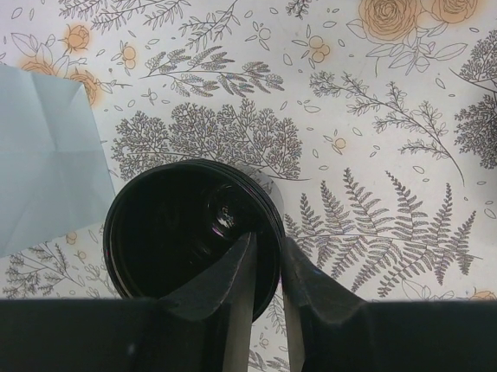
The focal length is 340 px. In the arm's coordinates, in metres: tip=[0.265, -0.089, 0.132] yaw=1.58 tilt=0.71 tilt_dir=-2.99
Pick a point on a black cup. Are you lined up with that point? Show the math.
Black cup: at (179, 214)
Going straight down, the gripper lands at: (270, 236)
Gap right in the image ≈ -0.066 m
Gap up in the image ≈ -0.003 m
Image right, in the arm's axes = (cos(yaw), sin(yaw)) = (cos(1.58), sin(1.58)) = (-0.009, 1.000)
Image up, in the arm's axes = (-sin(yaw), cos(yaw)) = (-1.000, -0.009)
Move = gap right × image right + gap up × image up = -0.066 × (-0.009, 1.000) + (-0.003) × (-1.000, -0.009) = (0.004, -0.066) m
New position = tip + move = (0.265, -0.089) + (0.004, -0.066) = (0.269, -0.155) m
Distance to move = √(0.004² + (-0.066)²) = 0.066 m
Lined up (within 0.02 m)? 0.066 ≥ 0.02, so no
